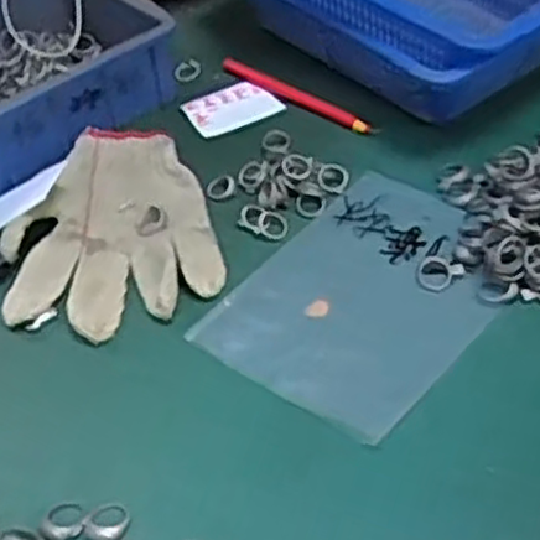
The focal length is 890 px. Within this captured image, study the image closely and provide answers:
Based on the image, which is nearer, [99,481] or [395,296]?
[99,481]

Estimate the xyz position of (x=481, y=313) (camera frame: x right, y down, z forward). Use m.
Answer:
(0.130, 0.027, 0.545)

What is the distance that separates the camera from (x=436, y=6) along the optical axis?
2.643 ft

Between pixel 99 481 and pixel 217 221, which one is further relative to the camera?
pixel 217 221

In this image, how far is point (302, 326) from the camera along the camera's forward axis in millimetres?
566

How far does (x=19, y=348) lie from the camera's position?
57.1cm

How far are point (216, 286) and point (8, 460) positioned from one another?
0.165 metres

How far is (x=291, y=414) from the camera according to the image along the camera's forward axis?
50.9cm

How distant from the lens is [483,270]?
1.847 ft

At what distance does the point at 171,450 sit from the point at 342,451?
0.096 m

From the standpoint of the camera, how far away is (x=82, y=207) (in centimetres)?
65.0

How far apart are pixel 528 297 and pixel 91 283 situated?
0.923ft

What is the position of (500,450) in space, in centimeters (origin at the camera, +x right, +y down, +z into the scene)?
(12.6, 9.9, 48.3)

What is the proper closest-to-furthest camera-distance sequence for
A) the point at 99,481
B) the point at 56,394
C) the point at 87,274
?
the point at 99,481 → the point at 56,394 → the point at 87,274

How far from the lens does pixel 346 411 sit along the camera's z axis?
50.6 centimetres

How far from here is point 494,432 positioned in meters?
0.490

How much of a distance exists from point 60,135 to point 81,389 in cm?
23.3

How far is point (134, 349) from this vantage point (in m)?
0.559

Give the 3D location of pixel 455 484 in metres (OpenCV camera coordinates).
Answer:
(0.100, 0.116, 0.477)

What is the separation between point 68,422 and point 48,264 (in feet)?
0.415

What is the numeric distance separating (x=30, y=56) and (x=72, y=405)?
374 mm

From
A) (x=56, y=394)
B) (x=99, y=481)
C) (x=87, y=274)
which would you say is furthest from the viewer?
(x=87, y=274)

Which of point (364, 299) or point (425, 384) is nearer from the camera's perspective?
point (425, 384)
